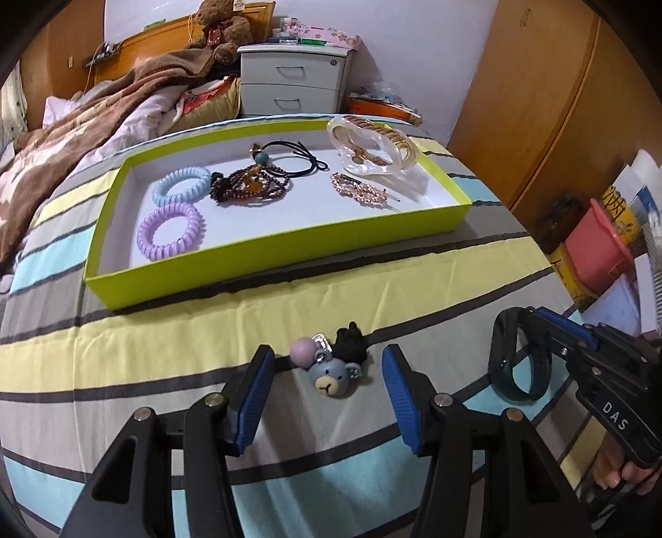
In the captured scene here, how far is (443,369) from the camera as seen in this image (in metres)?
0.13

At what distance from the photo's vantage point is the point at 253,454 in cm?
9.5

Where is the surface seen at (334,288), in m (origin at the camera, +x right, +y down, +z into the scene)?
(0.004, 0.002, 0.152)

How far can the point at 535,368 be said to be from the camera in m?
0.13

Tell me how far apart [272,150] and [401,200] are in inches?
5.30

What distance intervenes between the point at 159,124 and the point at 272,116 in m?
0.51

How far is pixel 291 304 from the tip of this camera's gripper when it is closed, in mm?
33

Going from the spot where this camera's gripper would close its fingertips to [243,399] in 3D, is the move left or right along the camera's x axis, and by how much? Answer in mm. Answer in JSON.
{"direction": "left", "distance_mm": 28}

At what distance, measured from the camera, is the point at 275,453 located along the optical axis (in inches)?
3.84

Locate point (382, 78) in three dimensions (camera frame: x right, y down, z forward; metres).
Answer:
(0.280, -1.048, 0.955)

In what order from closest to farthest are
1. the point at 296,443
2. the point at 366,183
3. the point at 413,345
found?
the point at 296,443 → the point at 413,345 → the point at 366,183

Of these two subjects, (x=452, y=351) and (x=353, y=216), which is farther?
(x=353, y=216)

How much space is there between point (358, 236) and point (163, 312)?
0.417ft

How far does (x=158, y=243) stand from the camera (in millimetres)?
149

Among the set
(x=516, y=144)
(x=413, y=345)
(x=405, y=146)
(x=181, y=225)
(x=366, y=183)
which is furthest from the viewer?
(x=516, y=144)

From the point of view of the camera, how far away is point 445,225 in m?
0.19

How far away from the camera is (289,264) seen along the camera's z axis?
156mm

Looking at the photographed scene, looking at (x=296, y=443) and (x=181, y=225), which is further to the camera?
(x=181, y=225)

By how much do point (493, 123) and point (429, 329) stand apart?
39.57 inches

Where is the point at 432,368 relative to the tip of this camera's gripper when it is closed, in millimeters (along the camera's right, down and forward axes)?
(60, 13, 1)

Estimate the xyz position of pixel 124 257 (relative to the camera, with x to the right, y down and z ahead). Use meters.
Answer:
(-0.144, -0.019, 0.138)

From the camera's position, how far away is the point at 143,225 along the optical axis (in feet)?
0.48

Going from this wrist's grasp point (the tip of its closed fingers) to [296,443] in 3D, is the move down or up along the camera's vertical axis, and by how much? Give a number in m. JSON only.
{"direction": "down", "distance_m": 0.039}

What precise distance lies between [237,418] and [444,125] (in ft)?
5.05

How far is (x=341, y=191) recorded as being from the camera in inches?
7.78

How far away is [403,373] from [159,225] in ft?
0.61

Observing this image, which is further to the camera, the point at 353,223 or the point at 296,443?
the point at 353,223
